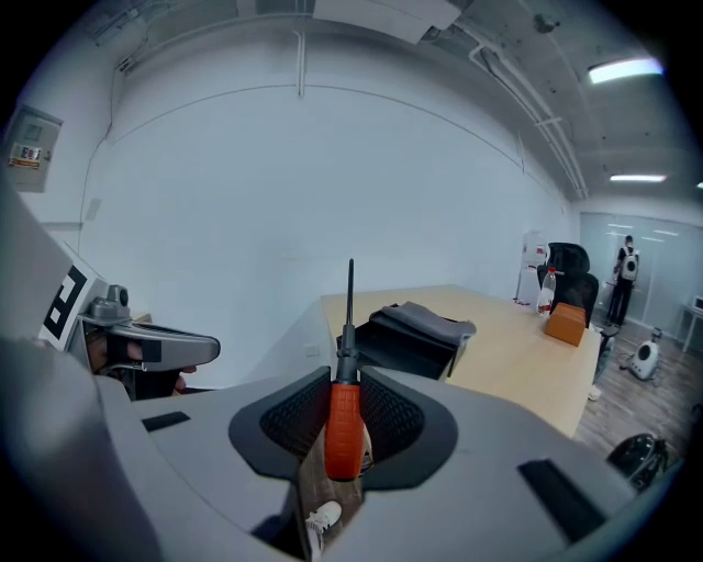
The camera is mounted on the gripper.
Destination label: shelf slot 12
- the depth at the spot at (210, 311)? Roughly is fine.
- Close to 32 inches.
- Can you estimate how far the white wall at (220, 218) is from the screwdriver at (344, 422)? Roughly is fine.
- 41 inches or so.
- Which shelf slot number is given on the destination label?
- Slot 12
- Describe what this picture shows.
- A gripper holds a screwdriver with an orange-red handle in front of a light wooden table in a white-walled room, with a black tray and an orange-brown box on the table and a person standing in the background.
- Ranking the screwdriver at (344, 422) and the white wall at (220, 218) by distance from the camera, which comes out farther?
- The farther one is the white wall.
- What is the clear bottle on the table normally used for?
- It is normally used for holding a drink such as water.
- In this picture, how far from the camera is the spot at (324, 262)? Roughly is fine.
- It's about 36 inches away.
